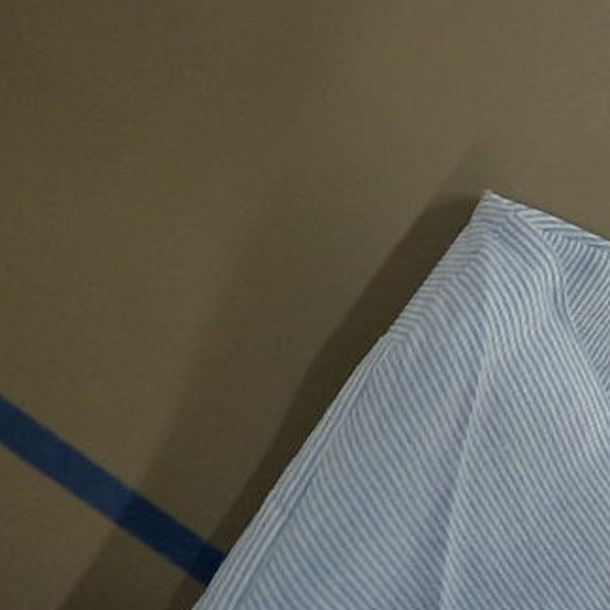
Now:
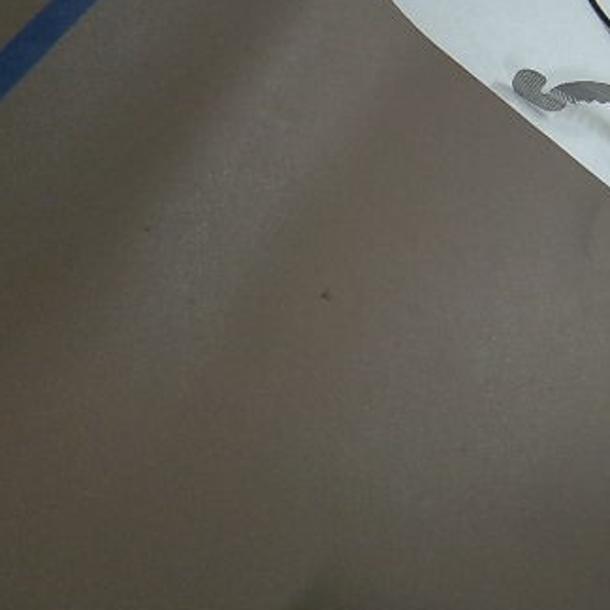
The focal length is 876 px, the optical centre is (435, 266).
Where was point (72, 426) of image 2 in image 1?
out of view
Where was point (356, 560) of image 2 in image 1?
[587, 33]
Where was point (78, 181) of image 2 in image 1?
out of view
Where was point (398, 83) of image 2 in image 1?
out of view
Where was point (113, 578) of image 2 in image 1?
out of view
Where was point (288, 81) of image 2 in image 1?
out of view
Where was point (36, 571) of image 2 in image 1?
out of view
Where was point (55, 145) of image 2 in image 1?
out of view
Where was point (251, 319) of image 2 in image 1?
out of view
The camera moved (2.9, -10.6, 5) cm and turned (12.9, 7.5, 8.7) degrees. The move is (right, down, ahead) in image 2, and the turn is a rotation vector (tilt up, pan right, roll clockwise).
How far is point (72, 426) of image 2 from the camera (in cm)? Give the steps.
Same point in image 1: out of view, so can't triangulate
Estimated depth ≈ 24.5 cm
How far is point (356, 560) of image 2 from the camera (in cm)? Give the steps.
Same point in image 1: (587, 33)
Lens distortion: small
Without the rotation = (587, 33) rotated by (-12.9, -7.5, -8.7) degrees = (447, 226)
Parallax in y = 226 - 560 = -334 px
Pixels from centre = 226 - 266 = -40 px
Depth = (focal length * move down - pixels from centre * move ahead) / parallax = (876 * (-10.6) - (-40) * 5) / (-334) = (-9285.6 - (-200)) / (-334) = -9085.6 / (-334) = 27.2 cm
